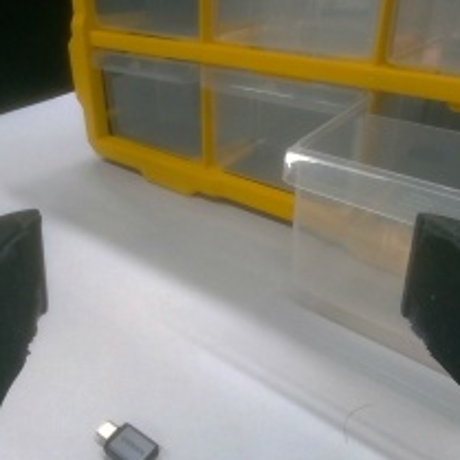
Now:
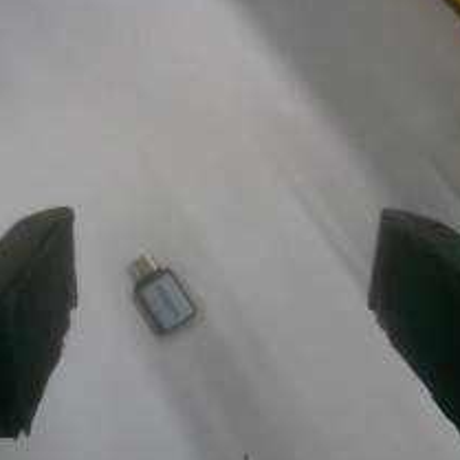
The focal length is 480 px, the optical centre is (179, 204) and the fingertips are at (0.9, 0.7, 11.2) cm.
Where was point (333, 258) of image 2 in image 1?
[256, 384]
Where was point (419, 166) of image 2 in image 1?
[289, 307]
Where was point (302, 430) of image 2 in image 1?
out of view
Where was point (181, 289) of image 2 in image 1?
[140, 434]
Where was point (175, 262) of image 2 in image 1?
[132, 419]
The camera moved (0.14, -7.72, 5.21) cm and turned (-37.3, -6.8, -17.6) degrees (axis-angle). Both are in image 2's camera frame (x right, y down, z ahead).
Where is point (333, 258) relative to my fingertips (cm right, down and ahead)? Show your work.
Same point in image 1: (256, 384)
Lens distortion: small
Corrected for the turn = (256, 384) rotated by (37.3, 6.8, 17.6) degrees = (304, 89)
Shift in y = 89 − 258 = -169 px
Pixels from centre = 89 − 204 = -115 px
Depth = (focal length × move down − pixels from centre × move ahead) / shift = (480 × (-7.72) − (-115) × 5.21) / (-169) = (-3705.6 − (-599.15)) / (-169) = -3106.45 / (-169) = 18.4 cm
Right of the camera = (x − centre x) × depth / focal length = (333 − 179) × 18.4 / 480 = 5.9 cm
Down from the camera = (y − centre y) × depth / focal length = (258 − 204) × 18.4 / 480 = 2.1 cm
Offset = (right, down, depth) − fingertips = (5.9, 2.1, 18.4) − (0.9, 0.7, 11.2) = (5.0, 1.4, 7.2) cm
Would closing now pinch that exact spot? no
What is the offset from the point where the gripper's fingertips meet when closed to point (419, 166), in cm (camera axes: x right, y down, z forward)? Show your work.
Same point in image 1: (289, 307)
Lens distortion: small
Corrected for the turn = (289, 307) rotated by (37.3, 6.8, 17.6) degrees = (372, 25)
Shift in y = 25 − 166 = -141 px
Pixels from centre = 25 − 204 = -179 px
Depth = (focal length × move down − pixels from centre × move ahead) / shift = (480 × (-7.72) − (-179) × 5.21) / (-141) = (-3705.6 − (-932.59)) / (-141) = -2773.01 / (-141) = 19.7 cm
Right of the camera = (x − centre x) × depth / focal length = (419 − 179) × 19.7 / 480 = 9.8 cm
Down from the camera = (y − centre y) × depth / focal length = (166 − 204) × 19.7 / 480 = -1.6 cm
Offset = (right, down, depth) − fingertips = (9.8, -1.6, 19.7) − (0.9, 0.7, 11.2) = (8.9, -2.3, 8.5) cm
Would closing now pinch that exact spot? no
